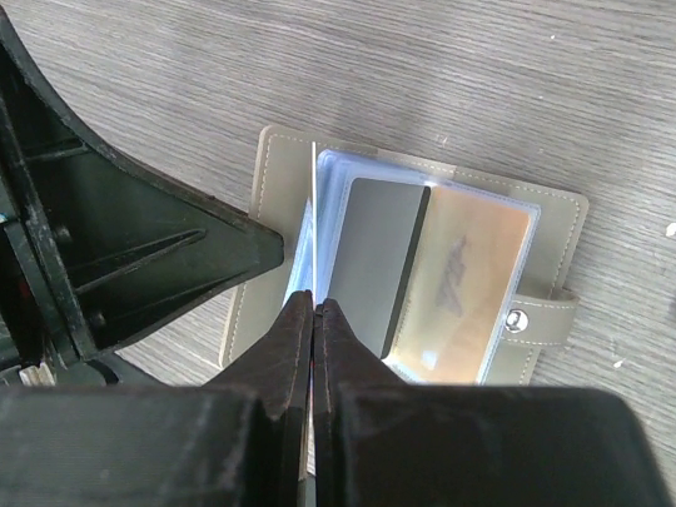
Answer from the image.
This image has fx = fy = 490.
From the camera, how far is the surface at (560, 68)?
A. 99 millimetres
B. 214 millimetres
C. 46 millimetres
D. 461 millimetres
B.

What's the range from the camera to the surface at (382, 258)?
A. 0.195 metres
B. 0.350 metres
A.

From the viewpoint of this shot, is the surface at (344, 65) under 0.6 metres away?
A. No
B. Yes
B.

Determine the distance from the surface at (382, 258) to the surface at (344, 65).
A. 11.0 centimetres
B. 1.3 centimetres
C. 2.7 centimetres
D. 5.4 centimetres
A.

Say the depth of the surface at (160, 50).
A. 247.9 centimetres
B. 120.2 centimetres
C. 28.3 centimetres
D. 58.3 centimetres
C.

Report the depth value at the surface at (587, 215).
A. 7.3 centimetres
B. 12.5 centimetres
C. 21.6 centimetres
C.

